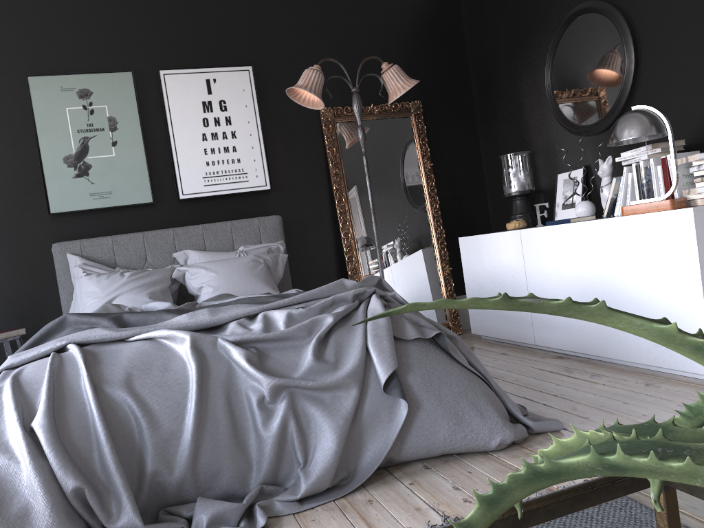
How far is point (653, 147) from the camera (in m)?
3.677
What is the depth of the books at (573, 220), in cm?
399.9
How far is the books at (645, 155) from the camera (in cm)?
368.4
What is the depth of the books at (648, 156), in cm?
369.2
